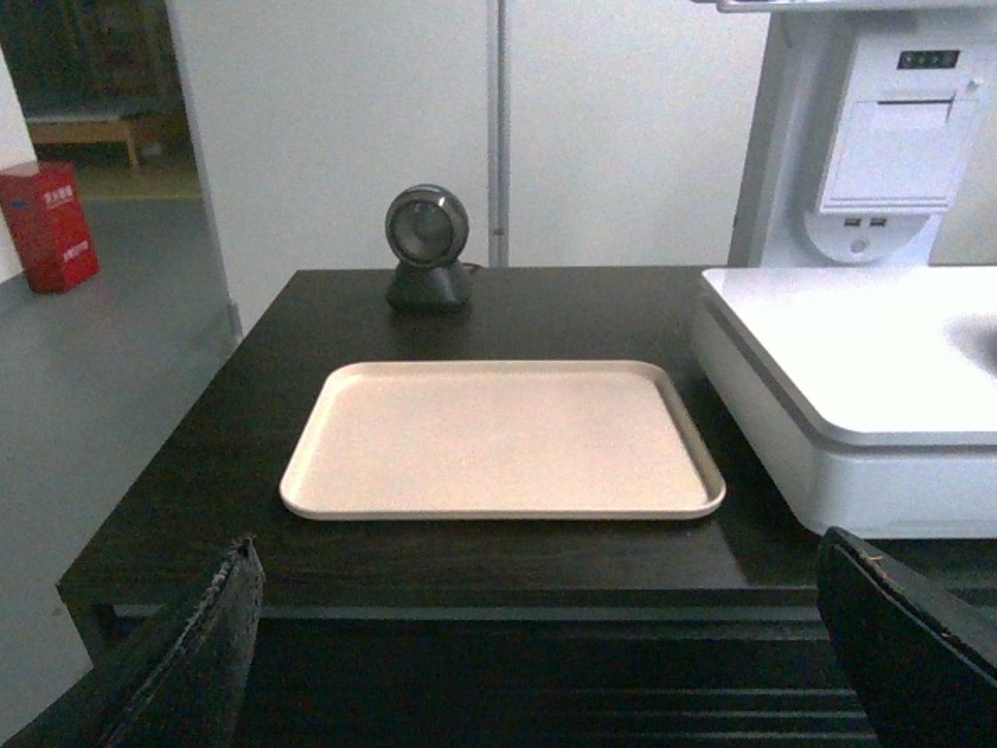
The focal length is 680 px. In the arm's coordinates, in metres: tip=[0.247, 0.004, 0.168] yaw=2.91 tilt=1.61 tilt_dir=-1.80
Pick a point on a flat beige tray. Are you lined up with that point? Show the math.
Flat beige tray: pixel (501, 438)
Going straight down, the gripper lands: below the picture
Error right in the picture ~ 0.013 m
Error up in the picture ~ 0.379 m
Picture right, in the arm's axes = (cos(yaw), sin(yaw)) = (cos(2.91), sin(2.91)) = (-0.973, 0.230)
Picture up, in the arm's axes = (-sin(yaw), cos(yaw)) = (-0.230, -0.973)
Move = error right * picture right + error up * picture up = 0.013 * (-0.973, 0.230) + 0.379 * (-0.230, -0.973) = (-0.100, -0.366) m
New position = tip + move = (0.247, 0.004) + (-0.100, -0.366) = (0.147, -0.362) m
Distance to move = sqrt((-0.100)**2 + (-0.366)**2) = 0.379 m
Lined up (within 0.02 m)? 0.379 >= 0.02, so no
